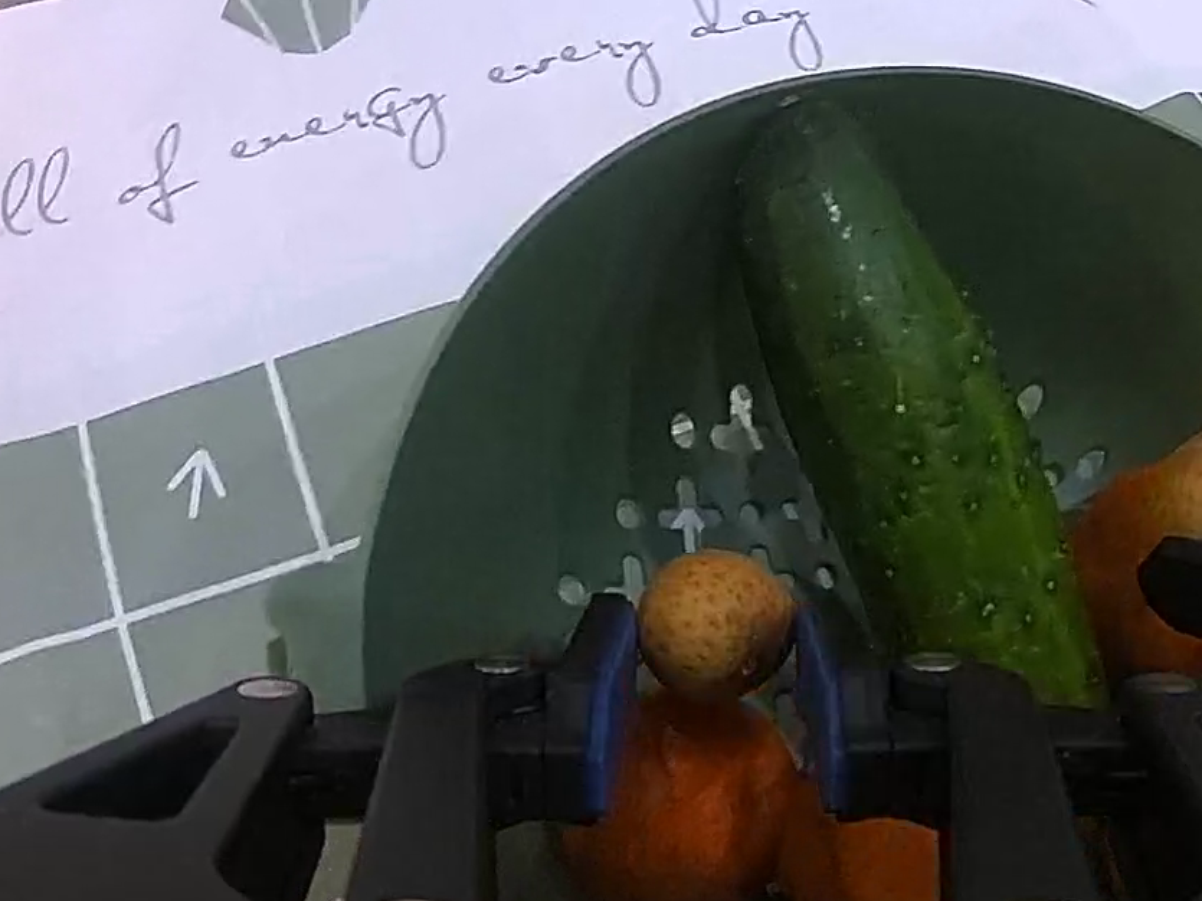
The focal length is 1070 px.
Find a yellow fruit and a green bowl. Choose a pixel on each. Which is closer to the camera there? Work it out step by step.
Yellow fruit: at (711, 619), depth ≈ 14.7 cm
Green bowl: at (592, 423), depth ≈ 20.1 cm
Comparison: 14.7 < 20.1
Closer to the camera: yellow fruit
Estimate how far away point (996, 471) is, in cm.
16.8
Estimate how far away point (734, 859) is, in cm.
16.1
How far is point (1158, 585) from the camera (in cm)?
16.7
